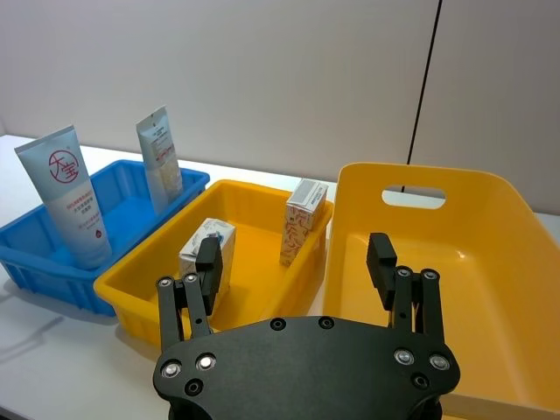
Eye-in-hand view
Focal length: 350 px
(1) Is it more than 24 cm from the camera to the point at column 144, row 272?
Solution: yep
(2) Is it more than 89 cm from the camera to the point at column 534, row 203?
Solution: nope
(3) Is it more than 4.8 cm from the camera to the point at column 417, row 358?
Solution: yep
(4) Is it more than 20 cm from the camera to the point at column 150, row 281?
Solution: yep
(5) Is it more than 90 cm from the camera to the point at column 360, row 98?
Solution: nope
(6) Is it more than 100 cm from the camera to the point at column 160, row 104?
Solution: nope
